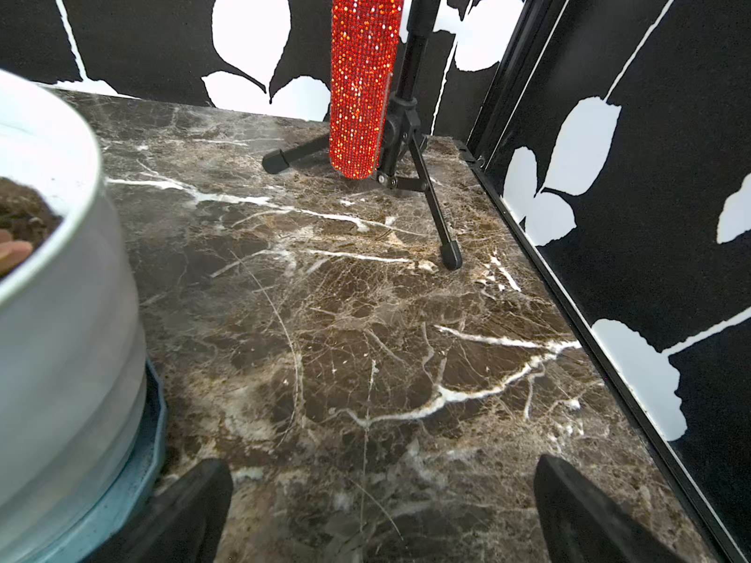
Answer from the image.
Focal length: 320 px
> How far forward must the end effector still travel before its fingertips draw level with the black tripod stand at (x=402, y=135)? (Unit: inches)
9
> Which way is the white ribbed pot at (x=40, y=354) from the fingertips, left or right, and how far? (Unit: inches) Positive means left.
3
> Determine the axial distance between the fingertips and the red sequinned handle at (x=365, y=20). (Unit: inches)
6
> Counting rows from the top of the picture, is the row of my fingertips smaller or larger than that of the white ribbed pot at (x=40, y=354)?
larger
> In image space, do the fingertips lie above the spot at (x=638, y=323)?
no
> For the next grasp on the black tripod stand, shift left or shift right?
right
